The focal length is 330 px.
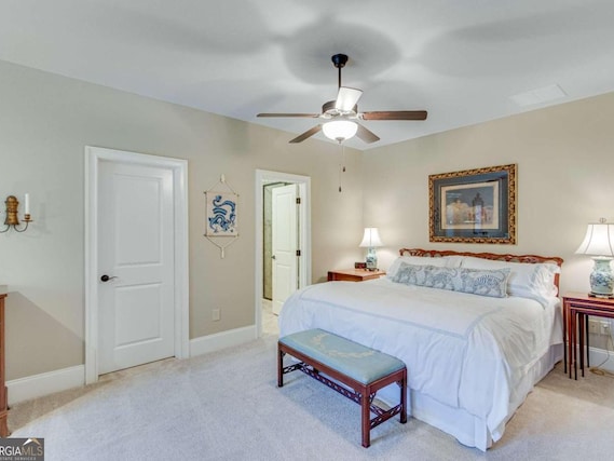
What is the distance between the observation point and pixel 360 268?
500cm

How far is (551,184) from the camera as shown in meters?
3.37

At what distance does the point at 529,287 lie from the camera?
120 inches

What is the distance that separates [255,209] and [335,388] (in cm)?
238

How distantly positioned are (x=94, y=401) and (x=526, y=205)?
4.54 m

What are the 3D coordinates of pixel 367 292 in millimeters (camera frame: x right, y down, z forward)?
(573, 579, 3058)

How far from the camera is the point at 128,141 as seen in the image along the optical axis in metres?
3.21

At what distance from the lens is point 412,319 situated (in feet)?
7.71

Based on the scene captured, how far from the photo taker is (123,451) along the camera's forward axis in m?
2.06

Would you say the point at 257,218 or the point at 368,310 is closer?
the point at 368,310

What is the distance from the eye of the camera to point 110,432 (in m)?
2.27

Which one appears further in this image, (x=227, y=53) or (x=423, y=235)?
(x=423, y=235)

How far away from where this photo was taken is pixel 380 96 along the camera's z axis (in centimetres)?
318

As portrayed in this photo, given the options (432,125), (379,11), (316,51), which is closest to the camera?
(379,11)

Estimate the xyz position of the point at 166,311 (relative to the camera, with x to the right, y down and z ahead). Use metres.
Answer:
(-1.49, 0.86, 3.55)

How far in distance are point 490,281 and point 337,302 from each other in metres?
1.50

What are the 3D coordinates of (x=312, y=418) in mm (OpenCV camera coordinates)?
(42, 1355, 2360)

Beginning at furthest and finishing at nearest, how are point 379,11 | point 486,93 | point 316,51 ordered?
point 486,93 → point 316,51 → point 379,11

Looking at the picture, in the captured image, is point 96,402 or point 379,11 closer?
point 379,11

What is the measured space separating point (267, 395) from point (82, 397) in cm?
150

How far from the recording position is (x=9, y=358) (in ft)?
8.75

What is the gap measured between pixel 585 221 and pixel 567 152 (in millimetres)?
731

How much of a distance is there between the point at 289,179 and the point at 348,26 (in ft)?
8.05
